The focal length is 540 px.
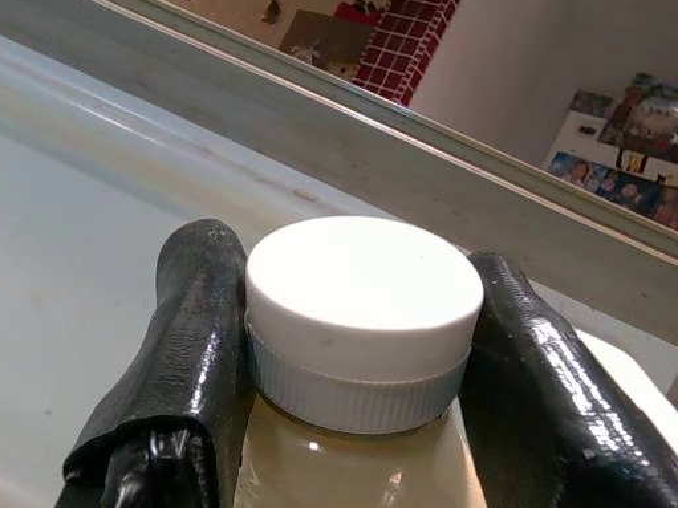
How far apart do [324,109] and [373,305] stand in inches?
5.55

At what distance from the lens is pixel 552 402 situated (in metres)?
0.062

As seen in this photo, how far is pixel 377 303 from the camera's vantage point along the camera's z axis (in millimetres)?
73

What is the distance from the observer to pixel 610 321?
20.8 centimetres

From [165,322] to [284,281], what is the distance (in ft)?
0.058

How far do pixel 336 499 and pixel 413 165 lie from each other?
145 millimetres

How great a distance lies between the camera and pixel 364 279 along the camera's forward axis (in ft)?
0.256

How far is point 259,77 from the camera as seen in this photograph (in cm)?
19.8

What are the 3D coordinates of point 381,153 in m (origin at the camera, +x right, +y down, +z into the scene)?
(0.016, -0.038, 0.202)

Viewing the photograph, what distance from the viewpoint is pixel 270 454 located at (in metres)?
0.077

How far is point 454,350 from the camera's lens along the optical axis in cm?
7.4

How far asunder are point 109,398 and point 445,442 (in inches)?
1.91

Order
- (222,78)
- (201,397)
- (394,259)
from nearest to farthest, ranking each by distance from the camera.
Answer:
1. (201,397)
2. (394,259)
3. (222,78)

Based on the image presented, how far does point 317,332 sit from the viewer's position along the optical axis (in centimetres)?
7.0

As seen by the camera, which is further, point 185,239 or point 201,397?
point 185,239

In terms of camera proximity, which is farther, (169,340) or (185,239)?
(185,239)

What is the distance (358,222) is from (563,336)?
39mm

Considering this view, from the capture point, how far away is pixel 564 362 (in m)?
0.065

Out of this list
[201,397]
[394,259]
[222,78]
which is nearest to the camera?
[201,397]

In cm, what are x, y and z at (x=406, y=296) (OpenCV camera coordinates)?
(0.9, 0.6, 7.5)

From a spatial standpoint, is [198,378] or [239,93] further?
[239,93]

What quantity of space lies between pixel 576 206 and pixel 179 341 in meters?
0.176

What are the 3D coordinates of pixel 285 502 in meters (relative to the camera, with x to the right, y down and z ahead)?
(-0.008, 0.037, 0.078)
